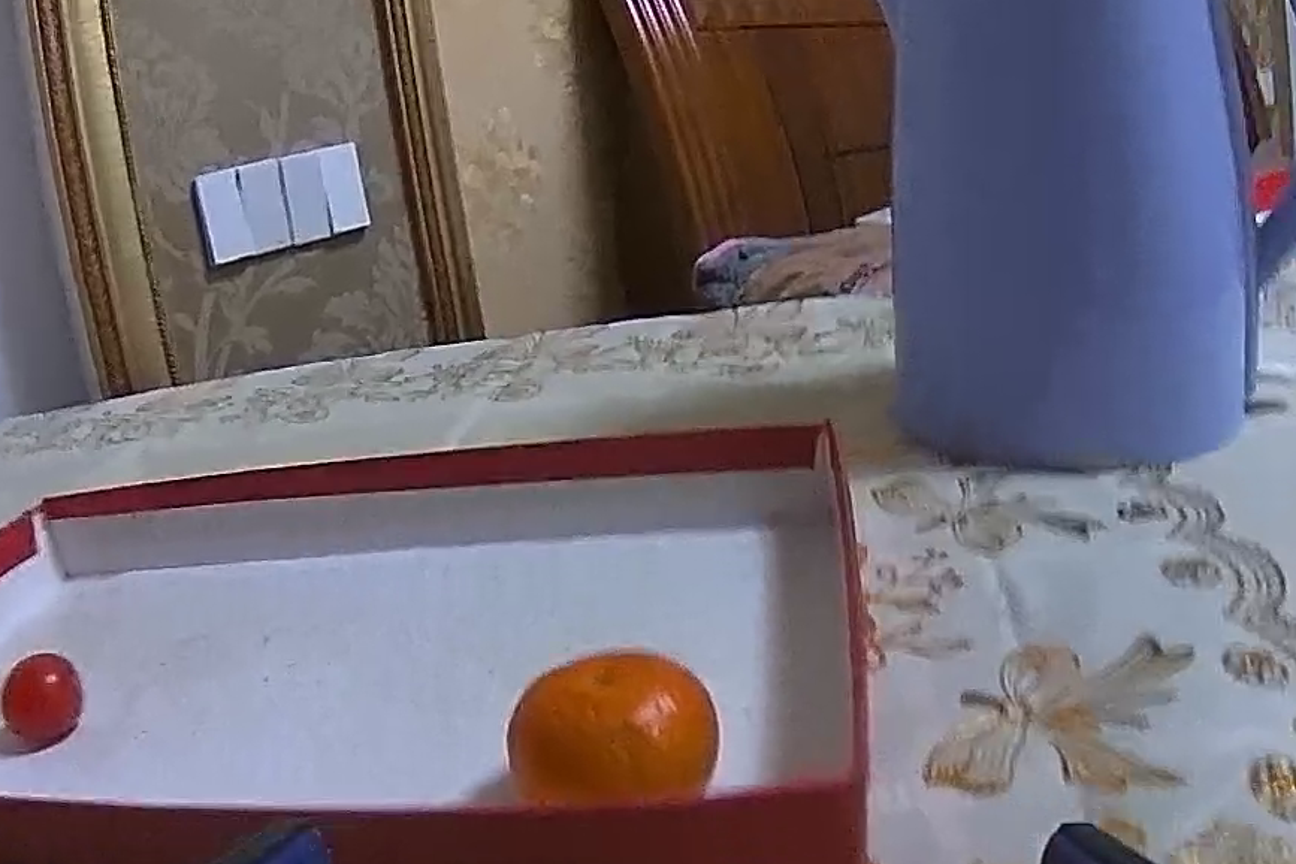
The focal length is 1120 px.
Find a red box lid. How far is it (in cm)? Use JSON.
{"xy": [567, 854], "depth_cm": 19.8}
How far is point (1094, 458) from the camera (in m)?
0.390
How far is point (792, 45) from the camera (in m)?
1.324
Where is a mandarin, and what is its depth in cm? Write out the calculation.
Position in the image: (612, 727)
Opposite edges: (507, 732), (719, 723)
Size in the image = √((719 - 507)² + (732 - 723)²) = 212 px
Real size ≈ 4.4 cm
Depth = focal length · real size / size in the image = 1120 · 4.4 / 212 = 23.2 cm
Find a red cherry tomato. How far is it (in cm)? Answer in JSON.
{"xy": [42, 695], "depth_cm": 28.7}
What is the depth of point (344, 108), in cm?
102.3
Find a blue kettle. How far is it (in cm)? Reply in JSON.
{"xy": [1075, 166], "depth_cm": 36.0}
